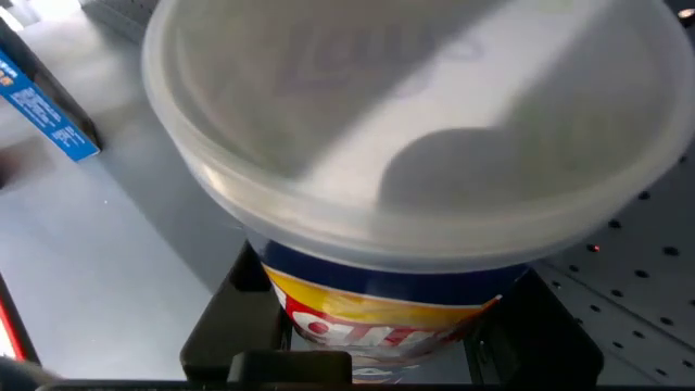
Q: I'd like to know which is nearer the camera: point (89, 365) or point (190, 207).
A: point (89, 365)
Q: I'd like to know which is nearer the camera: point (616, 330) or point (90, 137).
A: point (616, 330)
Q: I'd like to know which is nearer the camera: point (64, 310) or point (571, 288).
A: point (571, 288)
